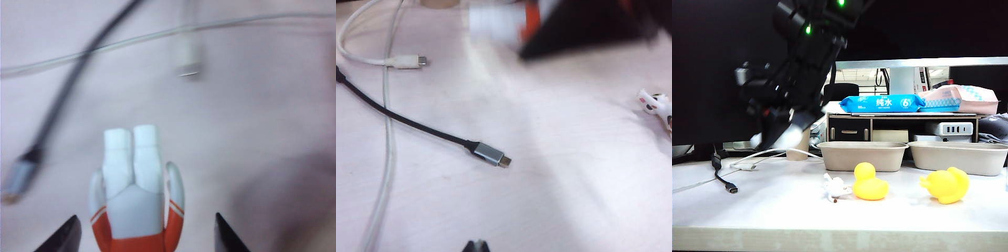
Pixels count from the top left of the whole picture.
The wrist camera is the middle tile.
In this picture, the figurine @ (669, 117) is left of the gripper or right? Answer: Right.
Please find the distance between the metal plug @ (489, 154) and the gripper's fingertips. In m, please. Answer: Approximately 0.113 meters.
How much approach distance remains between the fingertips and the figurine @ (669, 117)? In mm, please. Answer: Approximately 145 millimeters.
